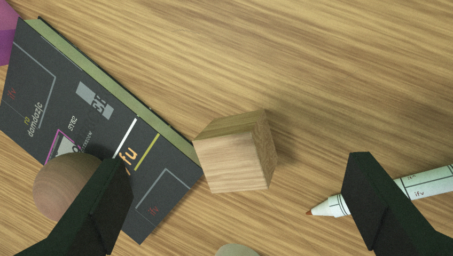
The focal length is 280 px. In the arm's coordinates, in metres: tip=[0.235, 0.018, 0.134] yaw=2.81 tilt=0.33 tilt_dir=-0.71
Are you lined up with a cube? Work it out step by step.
Cube: at (237, 152)
Where the gripper would land: (276, 99)
Gap right in the image ≈ -0.017 m
Gap up in the image ≈ -0.023 m
Image right, in the arm's axes = (cos(yaw), sin(yaw)) = (cos(2.81), sin(2.81)) = (-0.946, 0.326)
Image up, in the arm's axes = (-sin(yaw), cos(yaw)) = (-0.326, -0.946)
Move = gap right × image right + gap up × image up = -0.017 × (-0.946, 0.326) + (-0.023) × (-0.326, -0.946) = (0.024, 0.016) m
Target = tip + move = (0.235, 0.018) + (0.024, 0.016) = (0.259, 0.034) m
Length of the move = √(0.024² + 0.016²) = 0.029 m
Lined up (within 0.02 m)? 0.029 ≥ 0.02, so no
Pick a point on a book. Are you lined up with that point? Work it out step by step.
Book: at (93, 121)
Where the gripper would land: (276, 99)
Gap right in the image ≈ -0.149 m
Gap up in the image ≈ -0.023 m
Image right, in the arm's axes = (cos(yaw), sin(yaw)) = (cos(2.81), sin(2.81)) = (-0.946, 0.326)
Image up, in the arm's axes = (-sin(yaw), cos(yaw)) = (-0.326, -0.946)
Move = gap right × image right + gap up × image up = -0.149 × (-0.946, 0.326) + (-0.023) × (-0.326, -0.946) = (0.148, -0.027) m
Target = tip + move = (0.235, 0.018) + (0.148, -0.027) = (0.383, -0.009) m
Length of the move = √(0.148² + (-0.027)²) = 0.150 m
Lined up (within 0.02 m)? 0.150 ≥ 0.02, so no
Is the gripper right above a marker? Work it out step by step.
Marker: at (407, 184)
Where the gripper would land: (276, 99)
Gap right in the image ≈ 0.086 m
Gap up in the image ≈ -0.046 m
Image right, in the arm's axes = (cos(yaw), sin(yaw)) = (cos(2.81), sin(2.81)) = (-0.946, 0.326)
Image up, in the arm's axes = (-sin(yaw), cos(yaw)) = (-0.326, -0.946)
Move = gap right × image right + gap up × image up = 0.086 × (-0.946, 0.326) + (-0.046) × (-0.326, -0.946) = (-0.066, 0.072) m
Target = tip + move = (0.235, 0.018) + (-0.066, 0.072) = (0.169, 0.090) m
Length of the move = √((-0.066)² + 0.072²) = 0.098 m
Lined up (within 0.02 m)? 0.098 ≥ 0.02, so no
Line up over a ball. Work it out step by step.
Ball: at (62, 182)
Where the gripper would land: (276, 99)
Gap right in the image ≈ -0.143 m
Gap up in the image ≈ -0.051 m
Image right, in the arm's axes = (cos(yaw), sin(yaw)) = (cos(2.81), sin(2.81)) = (-0.946, 0.326)
Image up, in the arm's axes = (-sin(yaw), cos(yaw)) = (-0.326, -0.946)
Move = gap right × image right + gap up × image up = -0.143 × (-0.946, 0.326) + (-0.051) × (-0.326, -0.946) = (0.152, 0.002) m
Target = tip + move = (0.235, 0.018) + (0.152, 0.002) = (0.387, 0.020) m
Length of the move = √(0.152² + 0.002²) = 0.152 m
Lined up before the move (within 0.02 m)? 0.152 ≥ 0.02, so no
